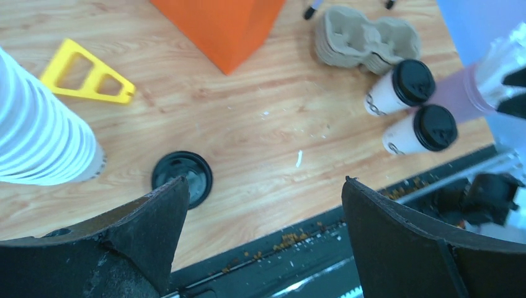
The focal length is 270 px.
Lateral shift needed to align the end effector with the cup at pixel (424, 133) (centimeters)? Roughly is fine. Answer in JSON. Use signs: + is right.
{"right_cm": 28}
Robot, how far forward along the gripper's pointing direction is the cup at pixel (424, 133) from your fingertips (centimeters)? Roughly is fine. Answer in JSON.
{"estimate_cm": 24}
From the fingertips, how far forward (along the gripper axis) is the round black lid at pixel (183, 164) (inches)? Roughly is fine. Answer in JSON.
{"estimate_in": 7}
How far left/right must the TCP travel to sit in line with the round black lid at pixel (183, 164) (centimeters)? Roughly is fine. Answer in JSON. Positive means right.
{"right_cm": -13}
